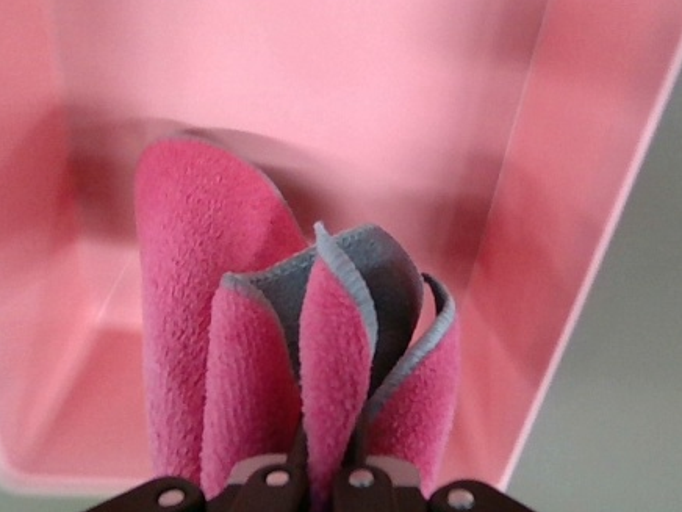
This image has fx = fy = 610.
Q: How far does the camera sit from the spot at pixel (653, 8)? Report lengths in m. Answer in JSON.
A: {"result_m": 0.194}
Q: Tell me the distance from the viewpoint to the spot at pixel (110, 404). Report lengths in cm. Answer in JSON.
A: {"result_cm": 33.6}
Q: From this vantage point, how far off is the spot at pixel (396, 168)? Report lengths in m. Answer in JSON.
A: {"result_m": 0.312}
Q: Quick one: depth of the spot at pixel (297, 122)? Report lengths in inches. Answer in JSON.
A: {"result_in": 11.7}
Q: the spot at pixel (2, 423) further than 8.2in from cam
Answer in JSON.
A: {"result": true}
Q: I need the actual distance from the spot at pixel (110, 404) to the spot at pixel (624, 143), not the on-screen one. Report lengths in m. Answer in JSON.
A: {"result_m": 0.285}
